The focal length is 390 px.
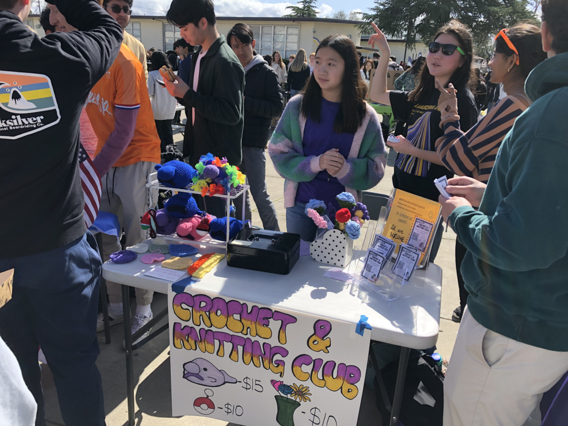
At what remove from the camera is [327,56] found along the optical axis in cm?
191

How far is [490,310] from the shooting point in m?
1.09

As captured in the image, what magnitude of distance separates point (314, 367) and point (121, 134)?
1523 mm

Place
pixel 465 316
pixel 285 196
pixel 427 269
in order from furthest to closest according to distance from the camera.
1. pixel 285 196
2. pixel 427 269
3. pixel 465 316

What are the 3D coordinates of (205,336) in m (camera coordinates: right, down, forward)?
(-0.32, 0.49, 1.55)

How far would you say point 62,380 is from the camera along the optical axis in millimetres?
1396

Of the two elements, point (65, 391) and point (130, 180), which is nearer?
point (65, 391)

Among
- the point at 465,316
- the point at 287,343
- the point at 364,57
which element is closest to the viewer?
the point at 465,316

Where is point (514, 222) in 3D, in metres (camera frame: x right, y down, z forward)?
(0.54, 0.02, 0.92)

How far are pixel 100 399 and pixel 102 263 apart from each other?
0.56 m

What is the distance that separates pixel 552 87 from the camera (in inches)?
37.7

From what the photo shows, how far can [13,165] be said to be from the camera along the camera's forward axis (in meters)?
1.12

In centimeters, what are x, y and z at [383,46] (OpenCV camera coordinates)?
(60, -100, 234)

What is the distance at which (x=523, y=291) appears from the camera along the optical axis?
1020mm

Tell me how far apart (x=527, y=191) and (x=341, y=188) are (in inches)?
46.7

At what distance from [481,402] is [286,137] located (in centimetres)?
146

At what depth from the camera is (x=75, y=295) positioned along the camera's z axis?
4.35 feet

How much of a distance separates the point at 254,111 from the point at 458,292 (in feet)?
7.27

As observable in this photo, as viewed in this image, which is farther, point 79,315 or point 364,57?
point 364,57

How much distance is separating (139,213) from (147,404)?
104cm

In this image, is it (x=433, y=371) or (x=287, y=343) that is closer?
(x=287, y=343)

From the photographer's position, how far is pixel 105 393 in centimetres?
198

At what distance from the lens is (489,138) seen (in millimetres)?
1729
